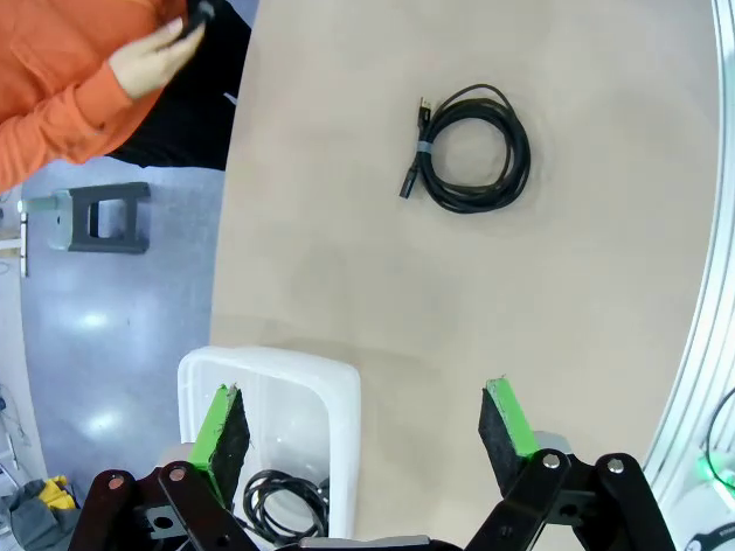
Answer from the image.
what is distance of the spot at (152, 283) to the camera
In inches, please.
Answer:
That's 71.5 in.
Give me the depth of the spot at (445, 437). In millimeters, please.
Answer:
The camera is 473 mm from the spot at (445, 437).
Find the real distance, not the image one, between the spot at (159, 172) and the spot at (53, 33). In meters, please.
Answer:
1.471 m
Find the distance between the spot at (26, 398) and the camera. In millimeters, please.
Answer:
Close to 2504 mm.
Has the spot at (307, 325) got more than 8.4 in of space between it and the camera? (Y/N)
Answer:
Y
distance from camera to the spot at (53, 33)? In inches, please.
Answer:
Approximately 14.8 in.
